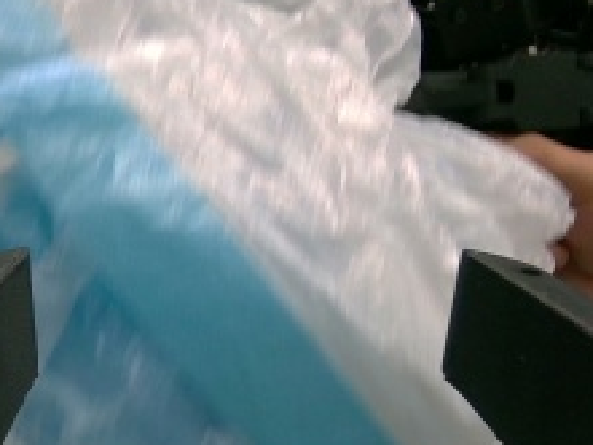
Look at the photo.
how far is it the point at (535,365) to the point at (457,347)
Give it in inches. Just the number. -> 0.7
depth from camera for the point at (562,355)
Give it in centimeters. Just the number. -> 8.2
